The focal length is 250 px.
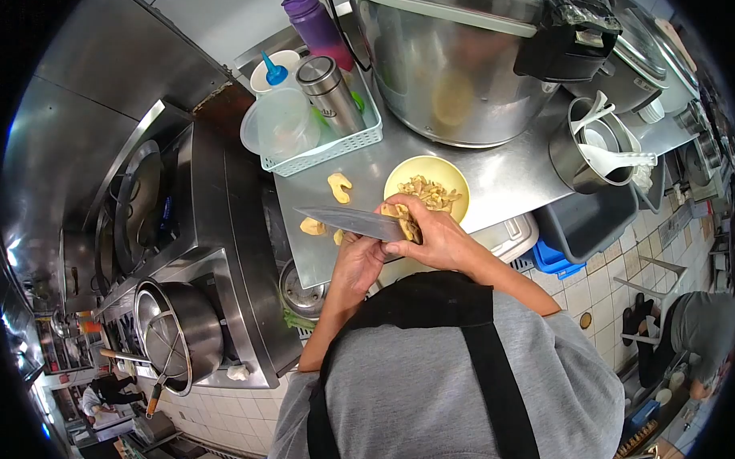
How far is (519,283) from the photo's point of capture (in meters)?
0.31

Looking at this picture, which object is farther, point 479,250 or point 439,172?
point 439,172

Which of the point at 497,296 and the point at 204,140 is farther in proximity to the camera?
the point at 204,140

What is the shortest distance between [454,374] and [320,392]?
14.8cm

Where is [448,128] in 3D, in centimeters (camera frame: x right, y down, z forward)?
(16.1, -20.3, 44.6)

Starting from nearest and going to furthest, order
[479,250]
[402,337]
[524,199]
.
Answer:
[402,337] < [479,250] < [524,199]

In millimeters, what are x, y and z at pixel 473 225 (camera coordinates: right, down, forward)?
(211, -9, 460)

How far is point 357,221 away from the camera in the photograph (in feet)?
0.99

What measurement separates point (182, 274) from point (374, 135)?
70.8cm

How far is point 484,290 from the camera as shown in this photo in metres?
0.25

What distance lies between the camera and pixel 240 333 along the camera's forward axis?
0.58 meters

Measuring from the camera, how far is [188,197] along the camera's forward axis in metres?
0.53

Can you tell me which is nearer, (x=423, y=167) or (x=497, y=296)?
(x=497, y=296)

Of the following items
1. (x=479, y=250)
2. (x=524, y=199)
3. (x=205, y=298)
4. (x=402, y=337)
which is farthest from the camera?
(x=205, y=298)

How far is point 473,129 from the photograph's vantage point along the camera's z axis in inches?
16.93

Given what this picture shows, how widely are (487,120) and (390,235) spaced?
0.30 meters

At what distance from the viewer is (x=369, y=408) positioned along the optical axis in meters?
0.18

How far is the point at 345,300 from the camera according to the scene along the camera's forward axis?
35.0 centimetres

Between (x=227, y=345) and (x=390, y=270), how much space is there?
541mm

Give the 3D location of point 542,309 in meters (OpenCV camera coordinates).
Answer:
(0.255, 0.114, 0.278)

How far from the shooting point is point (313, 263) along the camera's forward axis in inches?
20.26

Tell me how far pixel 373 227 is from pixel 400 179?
0.19 m

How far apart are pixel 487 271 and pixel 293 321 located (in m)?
0.68
